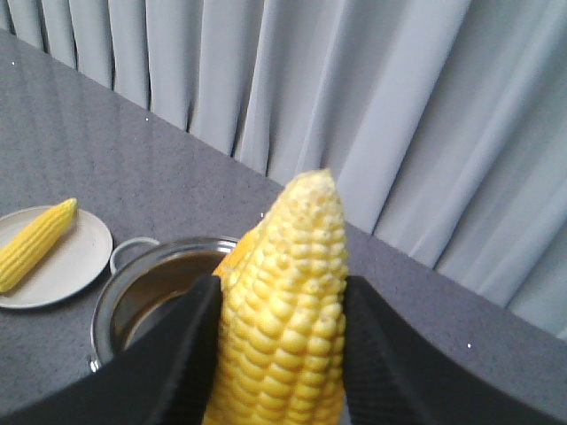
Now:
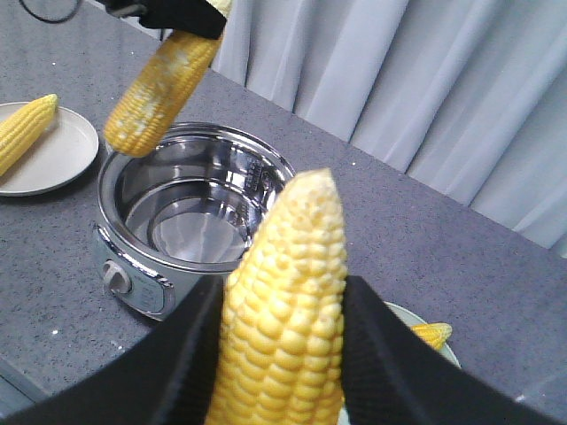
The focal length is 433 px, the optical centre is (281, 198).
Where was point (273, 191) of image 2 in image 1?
hidden
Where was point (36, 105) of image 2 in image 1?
[55, 213]
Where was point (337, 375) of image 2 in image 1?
moved
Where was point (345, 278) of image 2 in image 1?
on the gripper
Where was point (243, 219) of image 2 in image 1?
hidden
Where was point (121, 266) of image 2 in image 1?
hidden
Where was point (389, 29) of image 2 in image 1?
[405, 128]
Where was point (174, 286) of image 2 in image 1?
out of view
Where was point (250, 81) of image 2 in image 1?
[270, 170]
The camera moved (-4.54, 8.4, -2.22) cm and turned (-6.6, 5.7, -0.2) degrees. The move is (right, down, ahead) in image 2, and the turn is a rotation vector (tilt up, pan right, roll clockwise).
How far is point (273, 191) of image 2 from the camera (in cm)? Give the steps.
Match in image 1: hidden, so can't triangulate
Depth by eye ≈ 55.6 cm
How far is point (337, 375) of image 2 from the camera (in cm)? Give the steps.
Match in image 1: it moved, so can't triangulate
Depth by eye ≈ 11.0 cm
